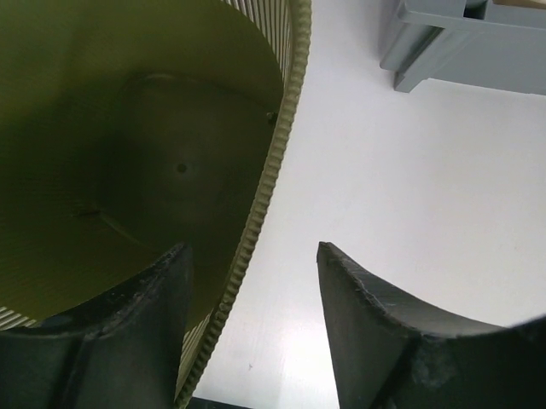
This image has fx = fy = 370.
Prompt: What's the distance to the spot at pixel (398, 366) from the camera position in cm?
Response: 6.3 centimetres

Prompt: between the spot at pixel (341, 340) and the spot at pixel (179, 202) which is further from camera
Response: The spot at pixel (179, 202)

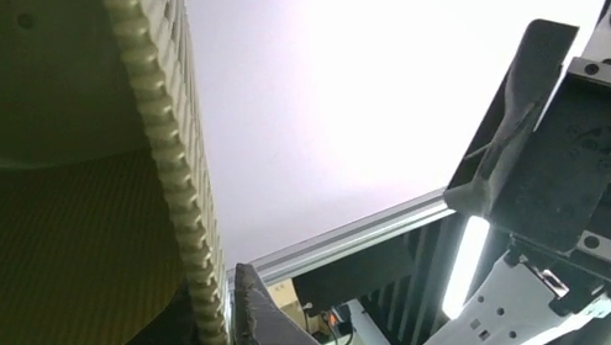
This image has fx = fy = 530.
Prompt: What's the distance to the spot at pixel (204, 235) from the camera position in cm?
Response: 7.6 centimetres

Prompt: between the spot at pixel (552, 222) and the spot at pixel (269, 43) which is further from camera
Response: The spot at pixel (269, 43)

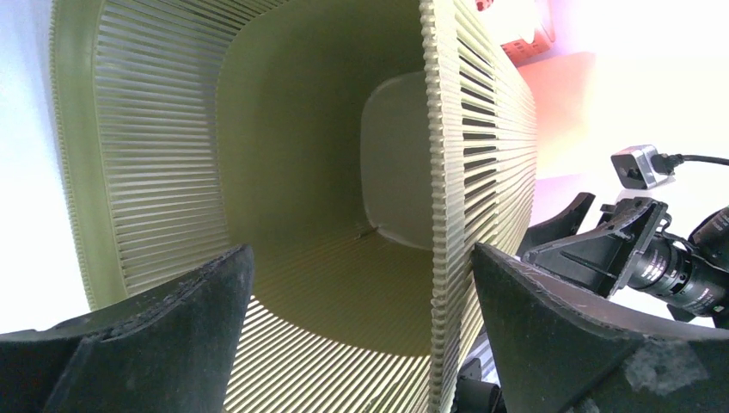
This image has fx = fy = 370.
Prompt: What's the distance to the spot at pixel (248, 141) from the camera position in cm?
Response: 25.3 centimetres

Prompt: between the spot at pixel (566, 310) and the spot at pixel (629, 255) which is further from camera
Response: The spot at pixel (629, 255)

